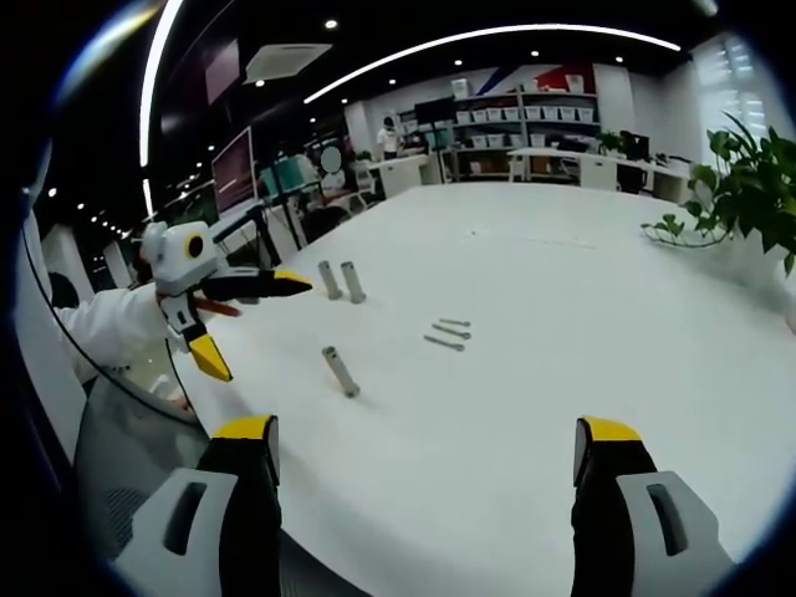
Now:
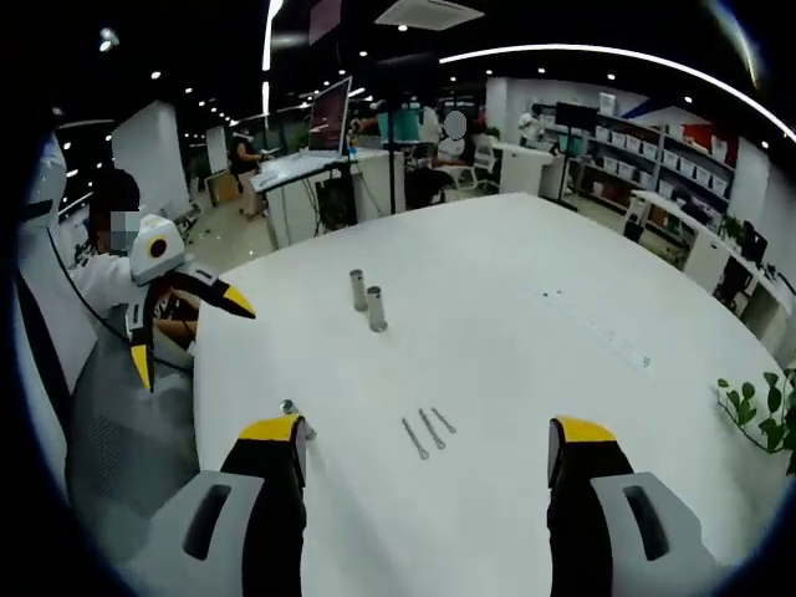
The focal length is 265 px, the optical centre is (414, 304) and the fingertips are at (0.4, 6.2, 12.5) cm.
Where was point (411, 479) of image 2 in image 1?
[451, 375]
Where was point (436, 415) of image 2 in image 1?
[448, 322]
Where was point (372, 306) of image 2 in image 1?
[350, 280]
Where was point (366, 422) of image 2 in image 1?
[395, 352]
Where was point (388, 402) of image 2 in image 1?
[403, 331]
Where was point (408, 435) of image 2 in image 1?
[434, 343]
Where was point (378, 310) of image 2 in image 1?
[355, 283]
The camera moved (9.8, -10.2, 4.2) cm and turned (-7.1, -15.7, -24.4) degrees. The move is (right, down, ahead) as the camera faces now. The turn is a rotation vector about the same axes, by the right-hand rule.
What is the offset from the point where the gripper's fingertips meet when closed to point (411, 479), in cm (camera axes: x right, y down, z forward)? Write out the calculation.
In image 1: (451, 375)
Lens distortion: too large to triangulate
Depth by eye ≈ 21.1 cm
Right of the camera ≈ -0.3 cm
Down from the camera ≈ 16.5 cm
Offset = (right, down, depth) − fingertips = (-0.3, 16.5, 21.1) − (0.4, 6.2, 12.5) = (-0.7, 10.3, 8.6) cm
Between the fingers? no
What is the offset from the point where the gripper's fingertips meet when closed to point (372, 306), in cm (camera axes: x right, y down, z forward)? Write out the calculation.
In image 1: (350, 280)
Lens distortion: small
With the camera's turn undone = (350, 280) rotated by (7.1, 15.7, 24.4) degrees = (444, 239)
Disparity in x = 444 − 372 = 72 px
Pixels from centre = 444 − 414 = 30 px
Depth = (focal length × move right − pixels from centre × move ahead) ÷ disparity = (265 × 9.8 − 30 × 4.2) ÷ 72 = (2597 − 126) ÷ 72 = 2471 ÷ 72 = 34.3 cm
Right of the camera = (x − centre x) × depth ÷ focal length = (372 − 414) × 34.3 ÷ 265 = -5.4 cm
Down from the camera = (y − centre y) × depth ÷ focal length = (306 − 304) × 34.3 ÷ 265 = 0.3 cm
Offset = (right, down, depth) − fingertips = (-5.4, 0.3, 34.3) − (0.4, 6.2, 12.5) = (-5.8, -5.9, 21.8) cm
Between the fingers? no
